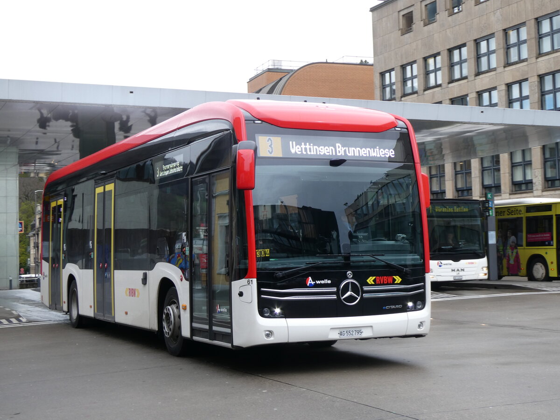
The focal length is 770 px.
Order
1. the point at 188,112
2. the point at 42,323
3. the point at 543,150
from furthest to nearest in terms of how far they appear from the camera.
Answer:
1. the point at 543,150
2. the point at 42,323
3. the point at 188,112

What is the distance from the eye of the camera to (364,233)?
8805mm

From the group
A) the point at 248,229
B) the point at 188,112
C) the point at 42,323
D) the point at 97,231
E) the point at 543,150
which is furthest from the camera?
the point at 543,150

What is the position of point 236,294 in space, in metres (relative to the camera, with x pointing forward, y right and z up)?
(8.50, -0.48, -0.93)

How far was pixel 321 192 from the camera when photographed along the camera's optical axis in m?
8.76

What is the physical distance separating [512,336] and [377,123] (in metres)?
4.73

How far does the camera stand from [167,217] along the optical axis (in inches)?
417

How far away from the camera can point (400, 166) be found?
30.6ft

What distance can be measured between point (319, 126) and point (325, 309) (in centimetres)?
217

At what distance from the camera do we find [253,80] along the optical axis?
72.0 m

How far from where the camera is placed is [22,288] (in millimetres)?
38344

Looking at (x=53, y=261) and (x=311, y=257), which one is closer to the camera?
(x=311, y=257)

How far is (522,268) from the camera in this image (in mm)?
28156

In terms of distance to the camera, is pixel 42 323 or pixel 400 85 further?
pixel 400 85

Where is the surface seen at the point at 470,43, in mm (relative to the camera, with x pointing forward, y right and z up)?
(48500, 12043, 10536)

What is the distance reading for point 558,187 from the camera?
43.2 m

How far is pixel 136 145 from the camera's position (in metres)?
12.3

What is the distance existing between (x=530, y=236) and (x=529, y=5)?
21.5 meters

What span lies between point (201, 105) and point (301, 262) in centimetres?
281

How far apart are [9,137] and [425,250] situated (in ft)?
63.6

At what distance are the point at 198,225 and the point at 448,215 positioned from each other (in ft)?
54.7

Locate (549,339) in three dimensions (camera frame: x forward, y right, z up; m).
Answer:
(11.48, 4.03, -1.95)

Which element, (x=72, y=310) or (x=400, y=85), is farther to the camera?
(x=400, y=85)
